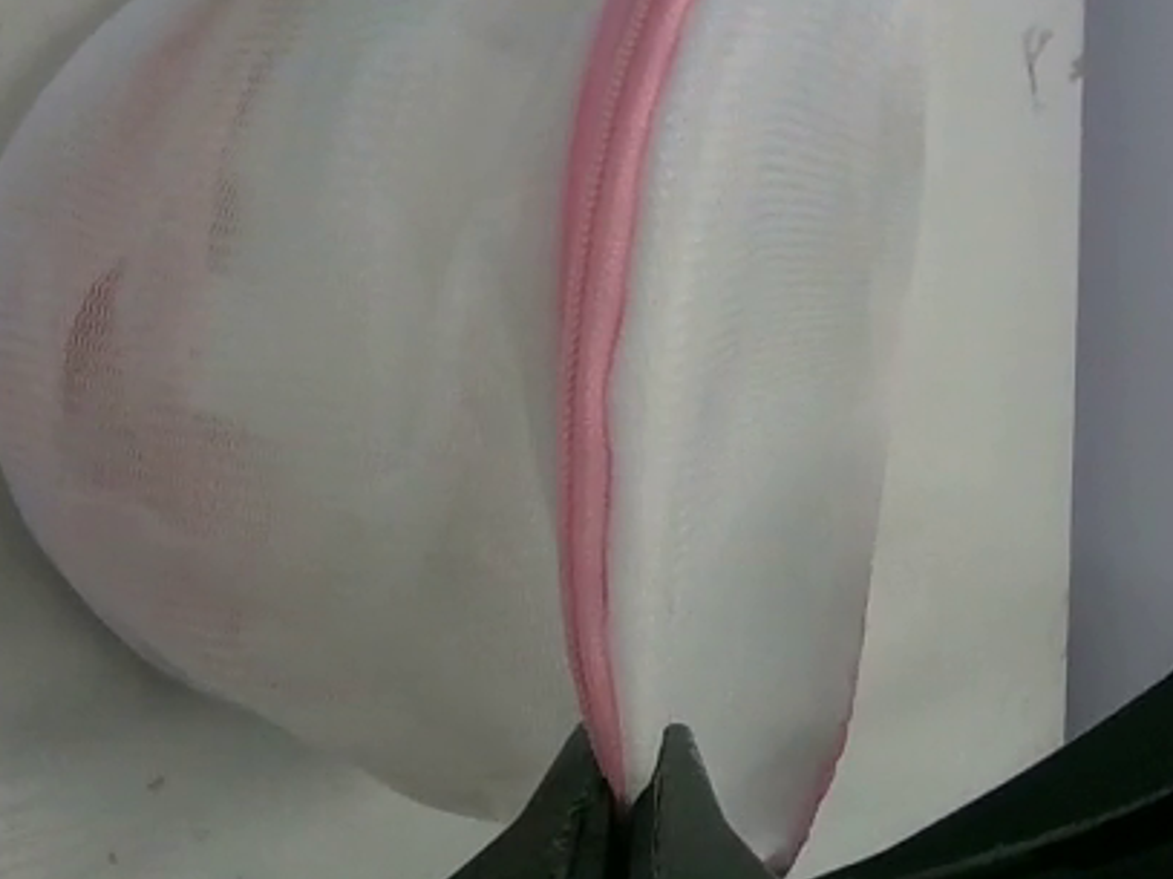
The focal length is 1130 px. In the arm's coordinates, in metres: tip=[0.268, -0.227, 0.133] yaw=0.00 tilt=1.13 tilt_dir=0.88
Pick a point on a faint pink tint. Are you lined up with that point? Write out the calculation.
Faint pink tint: at (148, 341)
Going straight down, the gripper lands at: (512, 711)
Error right in the picture ≈ -0.027 m
Error up in the picture ≈ 0.054 m
Picture right, in the arm's axes = (cos(yaw), sin(yaw)) = (cos(0.00), sin(0.00)) = (1.000, 0.000)
Picture up, in the arm's axes = (-sin(yaw), cos(yaw)) = (0.000, 1.000)
Move = error right × picture right + error up × picture up = -0.027 × (1.000, 0.000) + 0.054 × (0.000, 1.000) = (-0.027, 0.054) m
Goal = tip + move = (0.268, -0.227) + (-0.027, 0.054) = (0.241, -0.173) m
Length of the move = √((-0.027)² + 0.054²) = 0.060 m
Lined up (within 0.02 m)? 0.060 ≥ 0.02, so no
